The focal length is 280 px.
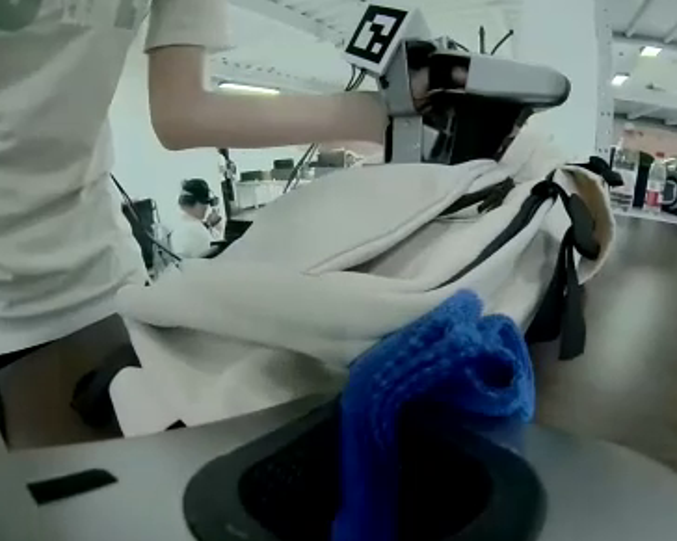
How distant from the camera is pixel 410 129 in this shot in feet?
0.70

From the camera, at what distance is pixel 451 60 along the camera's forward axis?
169 millimetres

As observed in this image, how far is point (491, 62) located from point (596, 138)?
0.80 m

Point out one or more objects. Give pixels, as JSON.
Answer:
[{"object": "backpack", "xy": [365, 233]}, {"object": "cloth", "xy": [430, 393]}]

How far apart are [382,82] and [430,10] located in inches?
139.48

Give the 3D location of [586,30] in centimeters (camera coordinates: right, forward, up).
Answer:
(69.9, 45.5, 69.5)

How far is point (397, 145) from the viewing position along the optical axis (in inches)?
8.94

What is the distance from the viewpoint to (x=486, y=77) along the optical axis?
0.16m

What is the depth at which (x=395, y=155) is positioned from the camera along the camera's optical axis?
9.12 inches

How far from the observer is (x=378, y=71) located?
193mm

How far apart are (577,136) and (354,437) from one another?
97.8 cm

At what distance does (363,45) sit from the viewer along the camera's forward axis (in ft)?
0.65

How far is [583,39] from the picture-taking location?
1.559 ft

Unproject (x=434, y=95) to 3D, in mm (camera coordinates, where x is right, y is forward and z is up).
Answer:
(77, 198, 145)
